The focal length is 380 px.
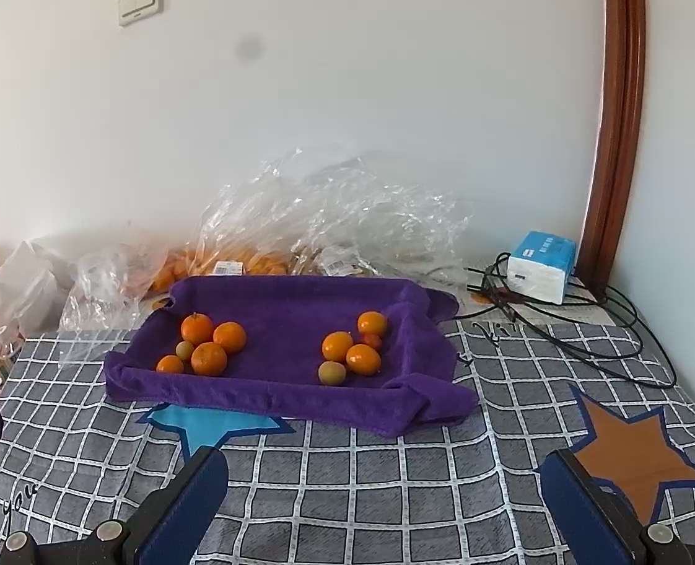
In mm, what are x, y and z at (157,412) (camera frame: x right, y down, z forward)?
(-207, 130, 355)

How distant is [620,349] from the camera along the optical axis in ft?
1.306

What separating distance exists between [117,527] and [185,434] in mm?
308

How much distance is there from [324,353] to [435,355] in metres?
0.118

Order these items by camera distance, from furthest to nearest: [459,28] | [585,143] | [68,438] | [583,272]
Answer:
[583,272]
[585,143]
[459,28]
[68,438]

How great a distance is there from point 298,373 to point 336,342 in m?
0.053

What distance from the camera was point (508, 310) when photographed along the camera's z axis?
474mm

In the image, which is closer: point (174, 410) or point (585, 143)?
point (174, 410)

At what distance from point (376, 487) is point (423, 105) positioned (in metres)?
0.536

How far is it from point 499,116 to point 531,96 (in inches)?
2.76

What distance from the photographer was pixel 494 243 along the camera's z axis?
644 millimetres

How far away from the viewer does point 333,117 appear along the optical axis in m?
0.570

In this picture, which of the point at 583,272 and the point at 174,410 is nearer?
the point at 174,410

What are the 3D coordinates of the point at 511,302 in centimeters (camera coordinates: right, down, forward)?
(23.3, 2.4, 50.8)

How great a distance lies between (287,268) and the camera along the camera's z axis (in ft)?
1.912

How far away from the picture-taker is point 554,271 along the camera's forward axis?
476 mm

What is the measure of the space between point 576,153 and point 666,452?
511mm

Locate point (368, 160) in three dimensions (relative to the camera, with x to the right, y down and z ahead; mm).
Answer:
(31, -198, 596)

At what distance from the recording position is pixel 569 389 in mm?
342

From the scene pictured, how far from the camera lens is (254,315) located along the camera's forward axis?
496mm

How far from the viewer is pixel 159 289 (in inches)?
22.65

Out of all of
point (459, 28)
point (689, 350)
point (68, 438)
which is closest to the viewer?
point (68, 438)

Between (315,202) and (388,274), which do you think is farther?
(315,202)
